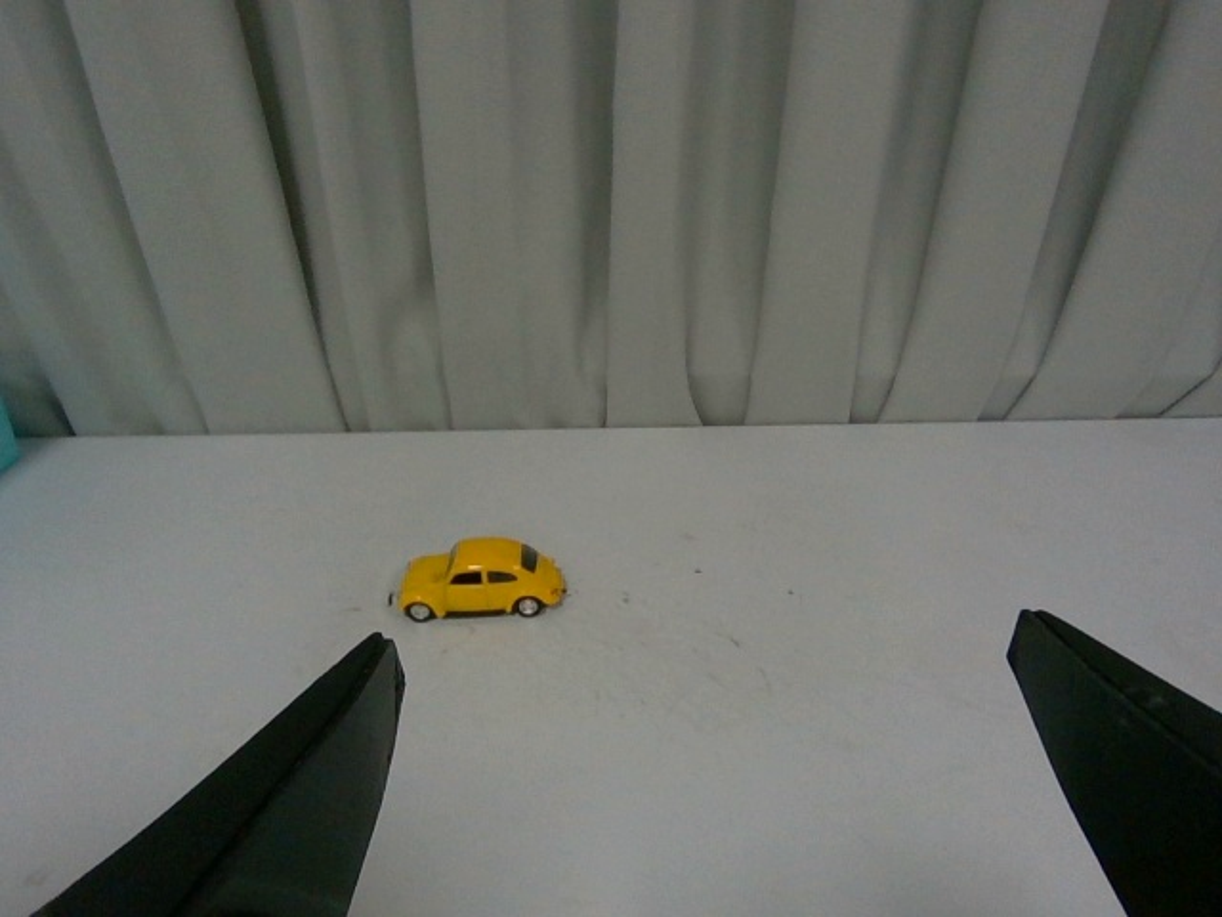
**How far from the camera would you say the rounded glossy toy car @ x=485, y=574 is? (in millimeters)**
440 mm

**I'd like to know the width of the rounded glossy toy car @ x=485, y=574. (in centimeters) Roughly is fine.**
4 cm

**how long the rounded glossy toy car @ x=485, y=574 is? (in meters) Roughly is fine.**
0.09 m

